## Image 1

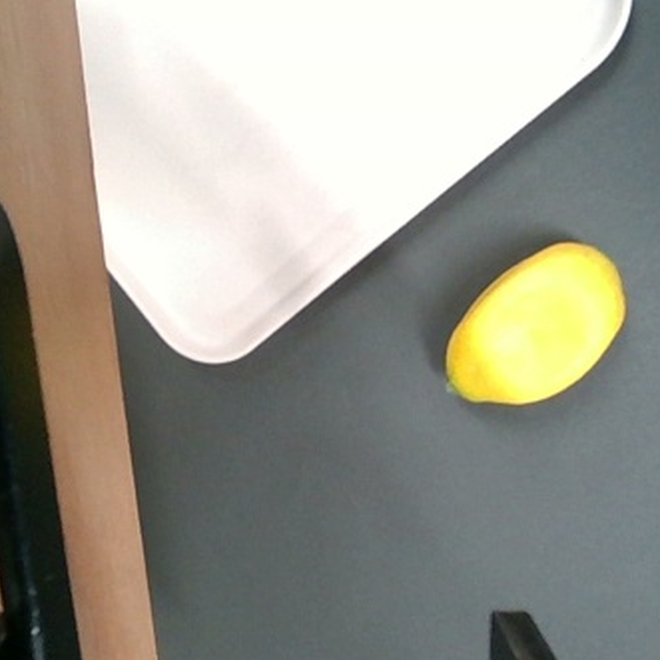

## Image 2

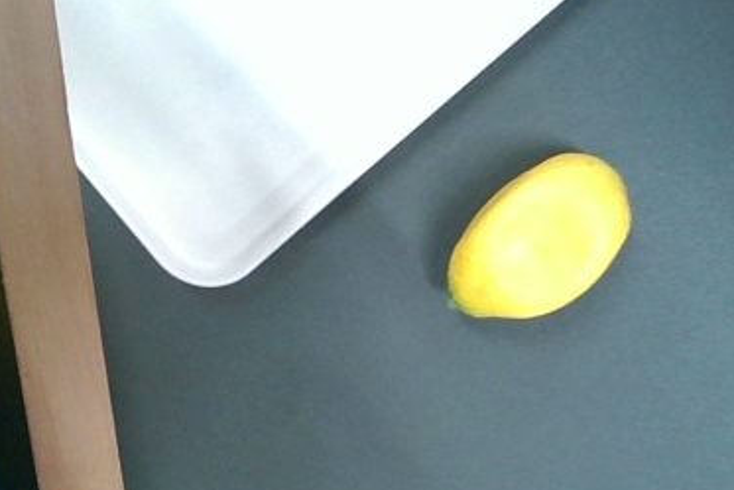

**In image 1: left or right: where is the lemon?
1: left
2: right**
2

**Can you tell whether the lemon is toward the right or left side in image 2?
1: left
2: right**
2

